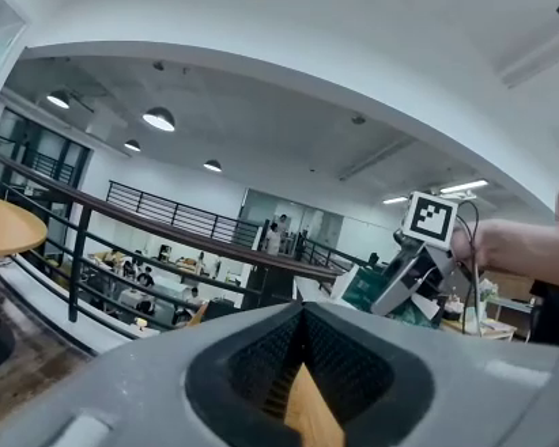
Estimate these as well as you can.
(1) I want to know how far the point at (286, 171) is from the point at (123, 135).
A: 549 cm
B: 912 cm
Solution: A
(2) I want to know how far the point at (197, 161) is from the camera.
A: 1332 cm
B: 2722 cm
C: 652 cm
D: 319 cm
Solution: C
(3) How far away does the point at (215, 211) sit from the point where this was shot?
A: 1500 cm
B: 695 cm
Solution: B
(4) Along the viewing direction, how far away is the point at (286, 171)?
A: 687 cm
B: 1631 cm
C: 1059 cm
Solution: A
